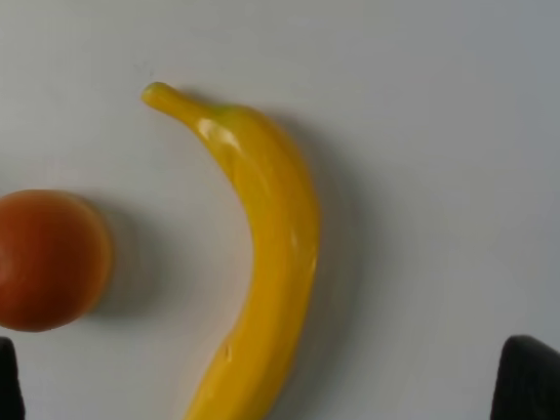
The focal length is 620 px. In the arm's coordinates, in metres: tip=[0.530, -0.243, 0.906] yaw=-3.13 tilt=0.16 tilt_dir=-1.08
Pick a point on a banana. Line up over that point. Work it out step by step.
Banana: at (263, 164)
Going straight down, the gripper lands at: (265, 187)
Offset right in the picture ≈ -0.001 m
Offset up in the picture ≈ 0.009 m
Picture right, in the arm's axes = (cos(yaw), sin(yaw)) = (cos(-3.13), sin(-3.13)) = (-1.000, -0.012)
Picture up, in the arm's axes = (-sin(yaw), cos(yaw)) = (0.012, -1.000)
Move = offset right * picture right + offset up * picture up = -0.001 * (-1.000, -0.012) + 0.009 * (0.012, -1.000) = (0.001, -0.009) m
New position = tip + move = (0.530, -0.243) + (0.001, -0.009) = (0.531, -0.252) m
Length of the move = sqrt(0.001^2 + (-0.009)^2) = 0.009 m
Lined up to begin with (within 0.02 m)? 0.009 < 0.02, so yes
